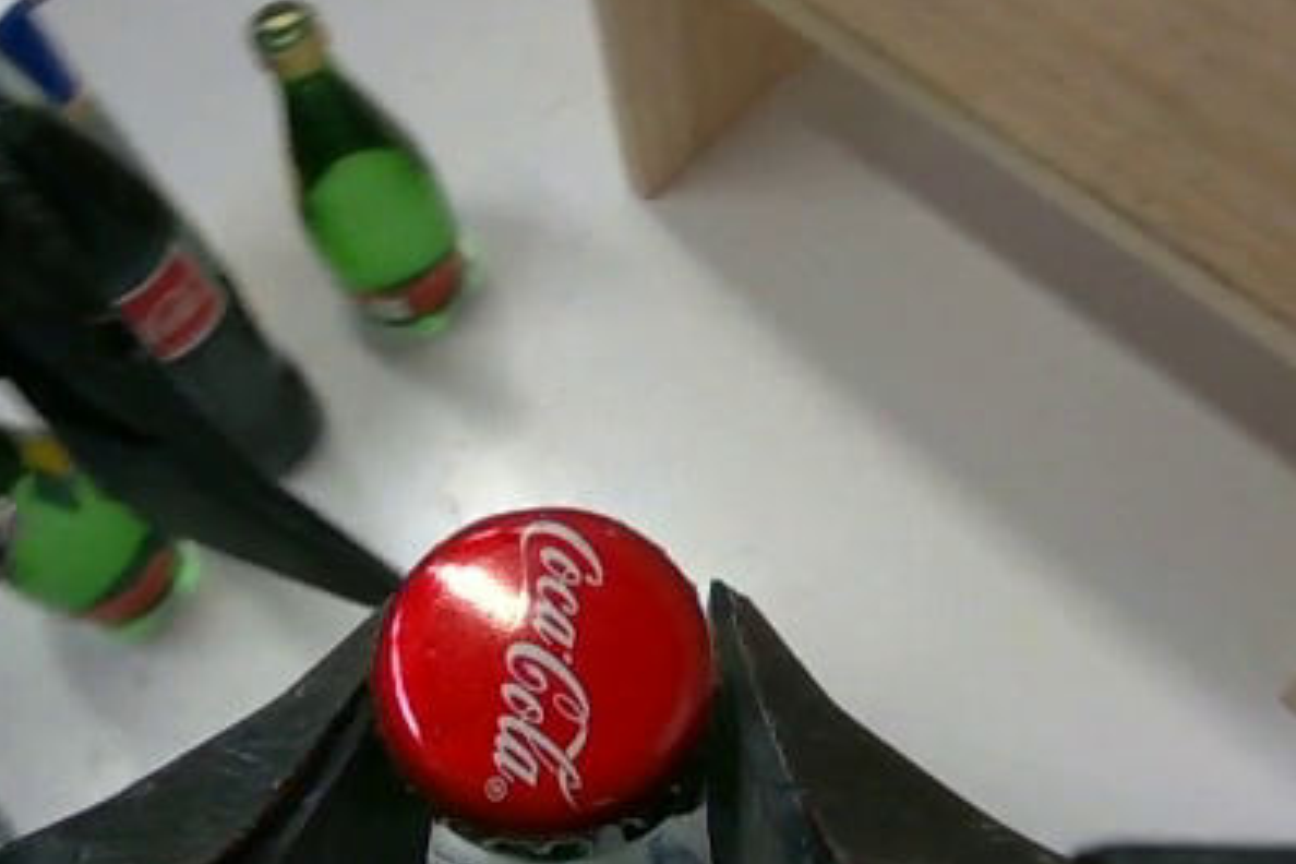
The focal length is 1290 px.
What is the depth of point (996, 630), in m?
0.551
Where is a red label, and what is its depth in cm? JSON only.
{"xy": [175, 312], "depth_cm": 49.3}
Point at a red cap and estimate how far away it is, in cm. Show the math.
Position in the image: (544, 675)
Edges: (374, 670), (711, 670)
Apparent size = 711 − 374 = 337 px
True size ≈ 2.8 cm
Depth = focal length × true size / apparent size = 1290 × 2.8 / 337 = 10.7 cm
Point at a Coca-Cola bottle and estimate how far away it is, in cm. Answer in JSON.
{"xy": [116, 247], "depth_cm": 46.1}
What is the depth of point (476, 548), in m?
0.111
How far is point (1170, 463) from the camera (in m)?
0.571
